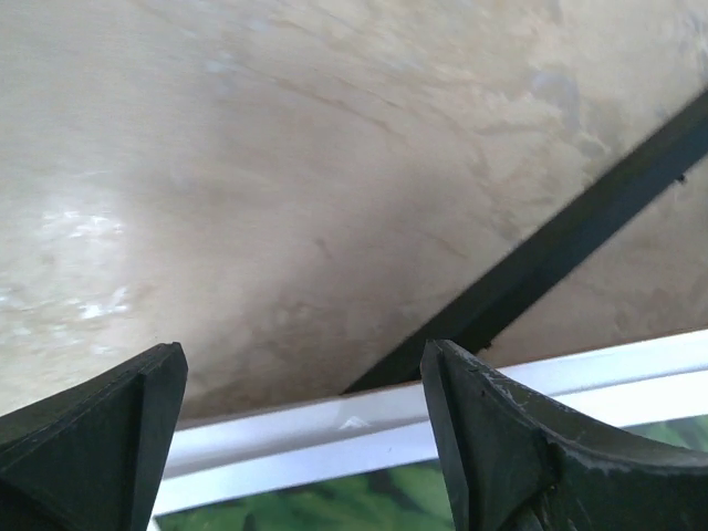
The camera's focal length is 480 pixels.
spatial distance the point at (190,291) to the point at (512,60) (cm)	19.5
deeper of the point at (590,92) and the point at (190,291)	point at (590,92)
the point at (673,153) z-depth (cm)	26.7
